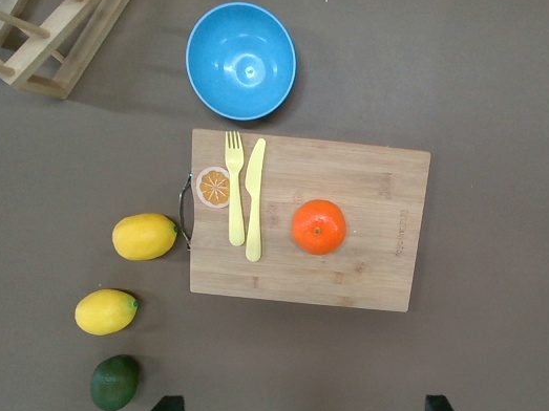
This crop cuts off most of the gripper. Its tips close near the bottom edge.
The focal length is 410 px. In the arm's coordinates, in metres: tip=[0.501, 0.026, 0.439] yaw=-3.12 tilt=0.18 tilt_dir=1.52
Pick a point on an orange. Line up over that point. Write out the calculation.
Orange: at (318, 224)
Spot straight below the gripper: (327, 220)
Offset right in the picture ≈ -0.012 m
Offset up in the picture ≈ -0.005 m
Picture right, in the arm's axes = (cos(yaw), sin(yaw)) = (cos(-3.12), sin(-3.12)) = (-1.000, -0.022)
Picture up, in the arm's axes = (-sin(yaw), cos(yaw)) = (0.022, -1.000)
Move = offset right · picture right + offset up · picture up = -0.012 · (-1.000, -0.022) + (-0.005) · (0.022, -1.000) = (0.012, 0.005) m
Target = tip + move = (0.501, 0.026) + (0.012, 0.005) = (0.513, 0.031) m
Distance to move = √(0.012² + 0.005²) = 0.013 m
Already lined up (within 0.02 m)? 0.013 < 0.02, so yes
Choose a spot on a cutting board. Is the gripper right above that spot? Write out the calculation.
Cutting board: at (376, 184)
Spot straight below the gripper: (327, 220)
Offset right in the picture ≈ 0.068 m
Offset up in the picture ≈ 0.040 m
Picture right, in the arm's axes = (cos(yaw), sin(yaw)) = (cos(-3.12), sin(-3.12)) = (-1.000, -0.022)
Picture up, in the arm's axes = (-sin(yaw), cos(yaw)) = (0.022, -1.000)
Move = offset right · picture right + offset up · picture up = 0.068 · (-1.000, -0.022) + 0.040 · (0.022, -1.000) = (-0.067, -0.041) m
Target = tip + move = (0.501, 0.026) + (-0.067, -0.041) = (0.434, -0.015) m
Distance to move = √((-0.067)² + (-0.041)²) = 0.079 m
Lined up (within 0.02 m)? 0.079 ≥ 0.02, so no
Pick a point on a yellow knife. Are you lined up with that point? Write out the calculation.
Yellow knife: at (255, 168)
Spot straight below the gripper: (327, 220)
Offset right in the picture ≈ -0.100 m
Offset up in the picture ≈ 0.065 m
Picture right, in the arm's axes = (cos(yaw), sin(yaw)) = (cos(-3.12), sin(-3.12)) = (-1.000, -0.022)
Picture up, in the arm's axes = (-sin(yaw), cos(yaw)) = (0.022, -1.000)
Move = offset right · picture right + offset up · picture up = -0.100 · (-1.000, -0.022) + 0.065 · (0.022, -1.000) = (0.101, -0.063) m
Target = tip + move = (0.501, 0.026) + (0.101, -0.063) = (0.602, -0.037) m
Distance to move = √(0.101² + (-0.063)²) = 0.119 m
Lined up (within 0.02 m)? 0.119 ≥ 0.02, so no
